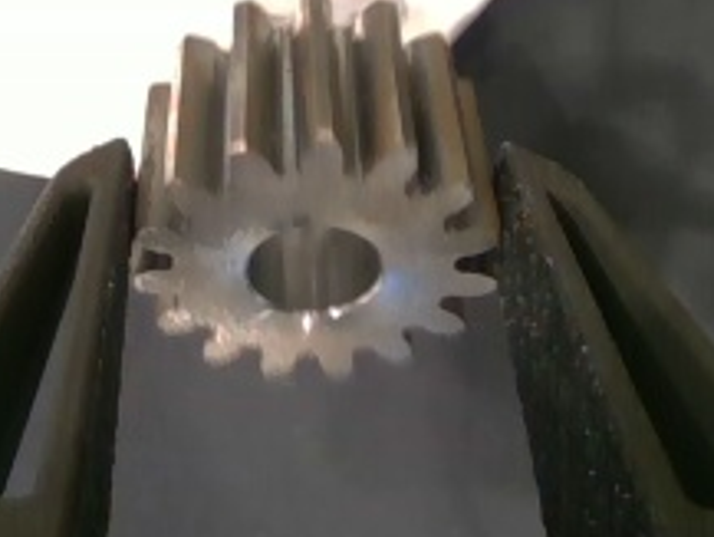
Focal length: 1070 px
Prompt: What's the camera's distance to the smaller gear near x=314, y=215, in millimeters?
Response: roughly 116 millimeters

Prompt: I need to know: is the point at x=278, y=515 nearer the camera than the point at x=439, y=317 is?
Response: no

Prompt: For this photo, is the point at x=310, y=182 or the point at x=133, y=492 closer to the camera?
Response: the point at x=310, y=182

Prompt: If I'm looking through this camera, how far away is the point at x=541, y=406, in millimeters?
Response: roughly 110 millimeters

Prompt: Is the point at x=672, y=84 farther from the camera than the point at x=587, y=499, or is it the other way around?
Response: the point at x=672, y=84

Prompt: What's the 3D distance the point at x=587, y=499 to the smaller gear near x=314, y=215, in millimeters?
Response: roughly 40 millimeters

